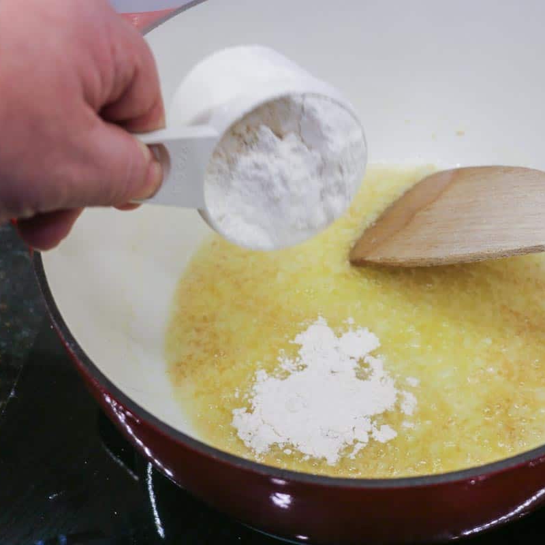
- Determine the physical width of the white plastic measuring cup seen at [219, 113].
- ~0.064 meters
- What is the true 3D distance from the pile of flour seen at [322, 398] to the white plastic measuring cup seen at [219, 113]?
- ~0.135 meters
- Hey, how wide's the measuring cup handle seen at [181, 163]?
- ~0.026 meters
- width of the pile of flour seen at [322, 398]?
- ~0.067 meters
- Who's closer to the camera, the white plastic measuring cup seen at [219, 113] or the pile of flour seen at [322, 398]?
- The white plastic measuring cup
